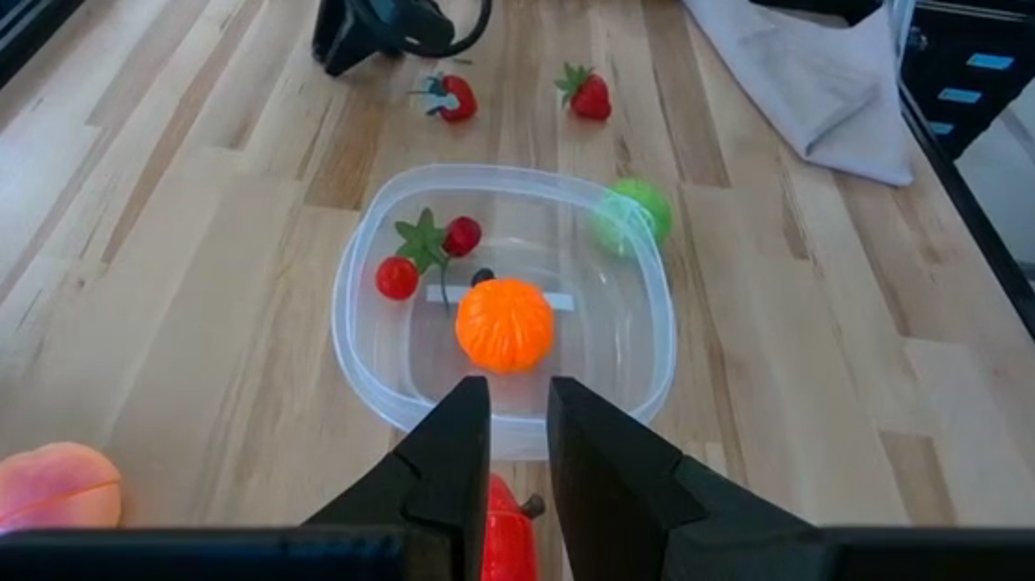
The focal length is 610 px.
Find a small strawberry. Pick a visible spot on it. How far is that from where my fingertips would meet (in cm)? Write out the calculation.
Where the fingertips would meet: pixel (530, 410), depth ≈ 11.0 cm
Small strawberry: pixel (587, 92), depth ≈ 46.4 cm
Forward = object depth - fingertip depth = 46.4 - 11.0 = 35.4 cm
Right of the fingertips ≈ 7.7 cm
Down from the fingertips ≈ -18.3 cm
Straight-line distance = √(forward² + right² + down²) = √(35.4² + 7.7² + (-18.3)²) = 40.6 cm
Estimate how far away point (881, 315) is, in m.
0.384
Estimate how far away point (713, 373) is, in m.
0.346
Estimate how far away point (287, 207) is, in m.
0.386
